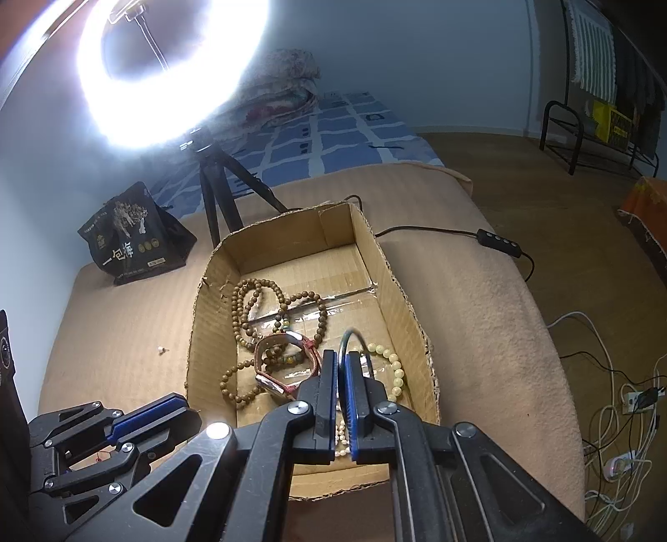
please estimate depth for pixel x=316, y=257 approximately 0.311 metres
need distance pixel x=183, y=319 to pixel x=321, y=300 approximately 0.198 metres
At what distance from the camera does pixel x=537, y=351 appear? approximately 0.191 metres
Now determine: pixel x=321, y=300 or pixel x=420, y=149, which is farther from the camera? pixel x=420, y=149
is the camera less than 0.2 metres away from pixel x=183, y=319
Return a boolean. false
distance camera pixel x=199, y=315 approximately 0.221 metres
Quick one: depth of pixel x=201, y=168? approximately 0.264 metres
Estimate the true distance between pixel x=316, y=257 and pixel x=420, y=149. approximately 0.391 metres
